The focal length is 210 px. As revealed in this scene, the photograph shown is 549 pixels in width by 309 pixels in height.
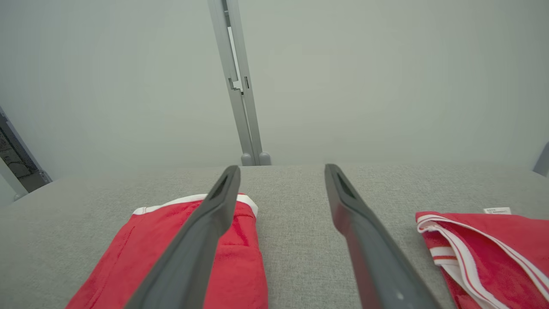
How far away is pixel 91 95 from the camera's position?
2.434ft

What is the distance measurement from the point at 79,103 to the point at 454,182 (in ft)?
3.665

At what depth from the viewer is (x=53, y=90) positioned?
75.0cm

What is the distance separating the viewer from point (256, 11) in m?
0.560

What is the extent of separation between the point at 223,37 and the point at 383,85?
479 millimetres

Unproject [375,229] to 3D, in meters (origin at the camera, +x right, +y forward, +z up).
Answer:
(0.034, 0.070, -0.025)

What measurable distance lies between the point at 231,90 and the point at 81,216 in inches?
19.10

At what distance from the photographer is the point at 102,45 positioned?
653mm

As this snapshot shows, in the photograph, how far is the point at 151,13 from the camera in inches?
23.39

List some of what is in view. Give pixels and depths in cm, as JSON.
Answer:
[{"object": "garment", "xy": [141, 244], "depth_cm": 21.7}]

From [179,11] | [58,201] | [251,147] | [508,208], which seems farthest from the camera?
[251,147]

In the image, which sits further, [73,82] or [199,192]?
[73,82]

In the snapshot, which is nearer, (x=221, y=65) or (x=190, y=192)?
(x=190, y=192)

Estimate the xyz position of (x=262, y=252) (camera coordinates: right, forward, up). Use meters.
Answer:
(-0.012, 0.238, -0.111)

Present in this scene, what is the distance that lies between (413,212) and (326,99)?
44.6 centimetres

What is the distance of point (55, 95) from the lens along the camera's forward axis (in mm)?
759

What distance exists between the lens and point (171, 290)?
5.3 cm

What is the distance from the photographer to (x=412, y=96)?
0.608 metres
